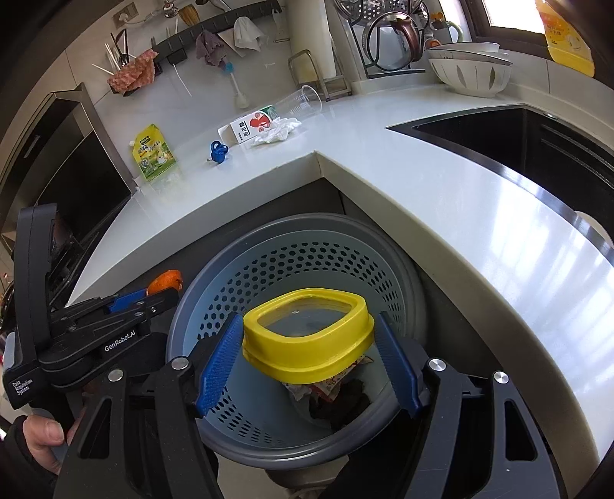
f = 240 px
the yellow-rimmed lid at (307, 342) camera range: 10 centimetres
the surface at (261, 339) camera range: 11 centimetres
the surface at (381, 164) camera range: 18 centimetres
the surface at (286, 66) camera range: 59 centimetres
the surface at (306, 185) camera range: 28 centimetres
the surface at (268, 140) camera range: 33 centimetres
